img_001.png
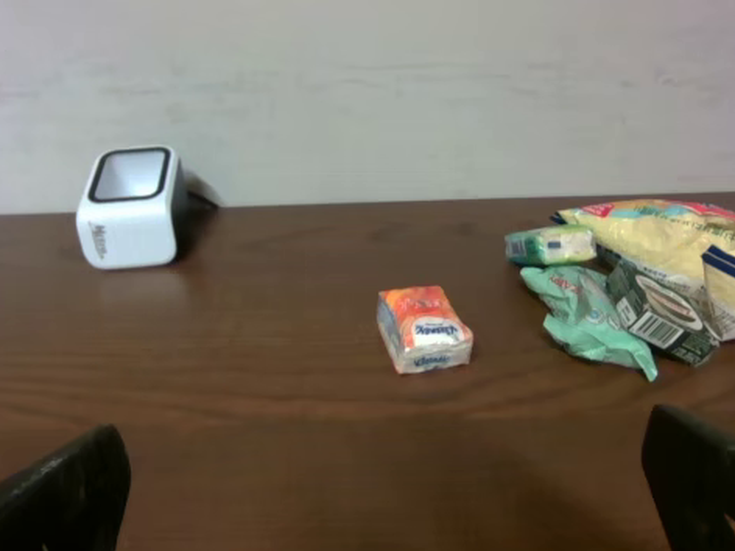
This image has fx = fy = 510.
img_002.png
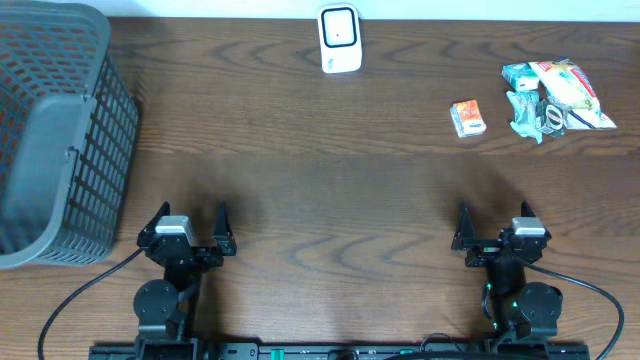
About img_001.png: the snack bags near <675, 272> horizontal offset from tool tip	right 23.3 centimetres
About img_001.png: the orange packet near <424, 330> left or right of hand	right
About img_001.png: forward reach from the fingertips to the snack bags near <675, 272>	28.8 centimetres
